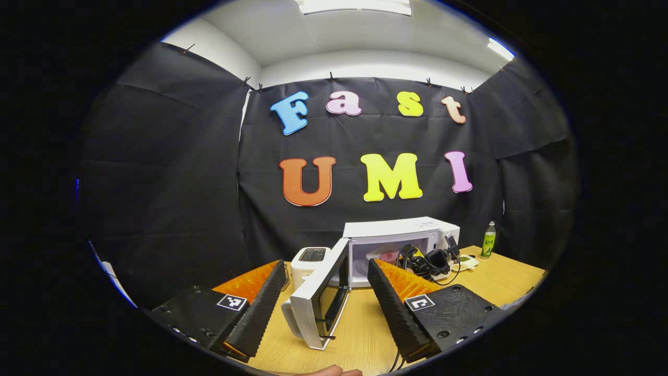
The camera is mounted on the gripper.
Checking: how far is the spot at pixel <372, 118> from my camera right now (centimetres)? 91 cm
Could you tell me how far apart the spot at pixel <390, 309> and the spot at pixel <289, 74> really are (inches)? 59 in
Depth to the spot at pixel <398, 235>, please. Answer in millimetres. 451 mm
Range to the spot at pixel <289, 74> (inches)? 39 in
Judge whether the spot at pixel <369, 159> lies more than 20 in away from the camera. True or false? True
